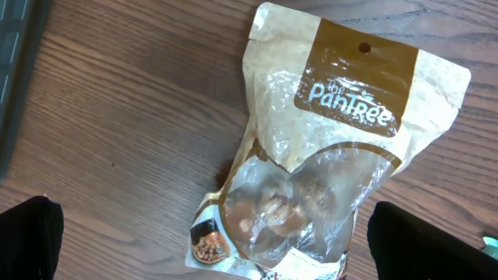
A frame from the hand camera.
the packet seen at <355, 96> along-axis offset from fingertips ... 12.1cm
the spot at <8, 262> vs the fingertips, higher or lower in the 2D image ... lower
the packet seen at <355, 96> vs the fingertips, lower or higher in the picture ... higher
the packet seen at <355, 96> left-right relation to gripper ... right
